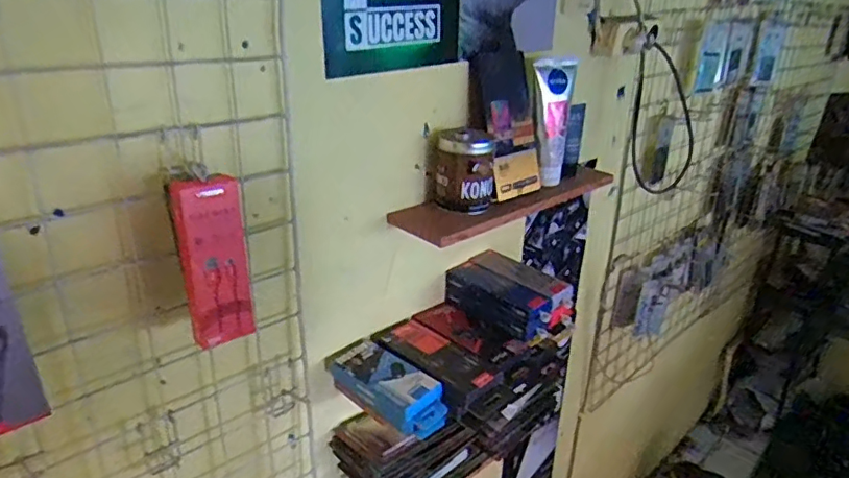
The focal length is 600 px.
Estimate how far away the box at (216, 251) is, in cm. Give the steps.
Endpoints: (201, 179), (224, 343)
Actual size ≈ 14.9 cm
Apparent size = √((224 - 201)² + (343 - 179)²) = 166 px
Depth = focal length × actual size / apparent size = 600 × 14.9 / 166 = 53.9 cm
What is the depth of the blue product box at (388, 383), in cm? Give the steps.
Endpoints: (333, 353), (446, 423)
Actual size ≈ 16.7 cm
Apparent size = √((446 - 333)² + (423 - 353)²) = 133 px
Depth = focal length × actual size / apparent size = 600 × 16.7 / 133 = 75.3 cm
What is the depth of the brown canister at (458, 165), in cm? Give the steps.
Endpoints: (463, 127), (463, 212)
Actual size ≈ 11.4 cm
Apparent size = 212 - 127 = 85 px
Depth = focal length × actual size / apparent size = 600 × 11.4 / 85 = 80.5 cm
